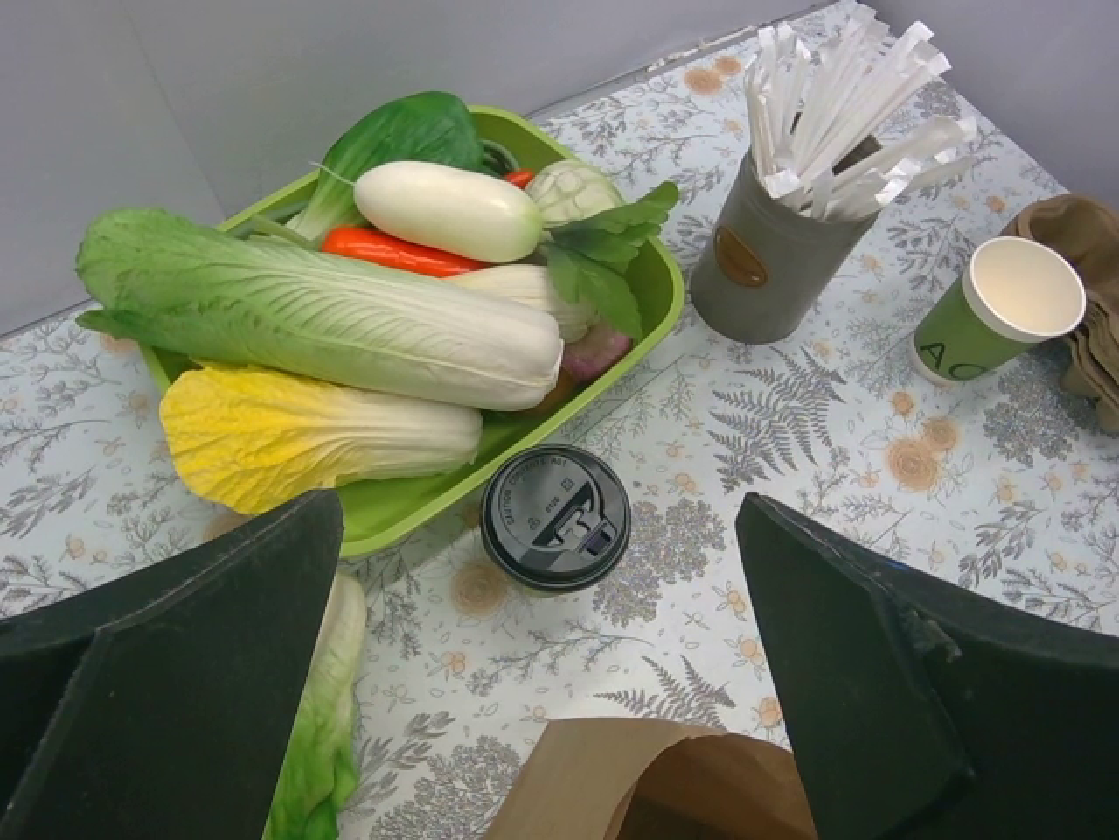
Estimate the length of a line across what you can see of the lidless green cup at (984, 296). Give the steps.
Physical span ≈ 8.0 cm
Edge pixels: (968, 264), (1014, 356)
Span in the image = √((1014 − 968)² + (356 − 264)²) = 103 px
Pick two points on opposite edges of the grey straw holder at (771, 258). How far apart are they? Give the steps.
Physical span ≈ 9.4 cm
Edge pixels: (713, 233), (824, 286)
Span in the image = √((824 − 713)² + (286 − 233)²) = 123 px
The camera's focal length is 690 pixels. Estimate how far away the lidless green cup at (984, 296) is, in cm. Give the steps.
Distance from the camera = focal length × physical span ÷ span in the image = 690 × 8.0 ÷ 103 = 53.6 cm
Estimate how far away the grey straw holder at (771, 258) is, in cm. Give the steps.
Distance from the camera = focal length × physical span ÷ span in the image = 690 × 9.4 ÷ 123 = 52.7 cm
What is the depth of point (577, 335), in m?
0.49
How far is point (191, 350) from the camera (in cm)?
42.7
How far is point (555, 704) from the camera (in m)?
0.47
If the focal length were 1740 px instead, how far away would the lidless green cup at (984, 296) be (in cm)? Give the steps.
Distance from the camera = focal length × physical span ÷ span in the image = 1740 × 8.0 ÷ 103 = 135.1 cm
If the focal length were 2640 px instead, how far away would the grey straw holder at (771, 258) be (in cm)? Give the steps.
Distance from the camera = focal length × physical span ÷ span in the image = 2640 × 9.4 ÷ 123 = 201.8 cm
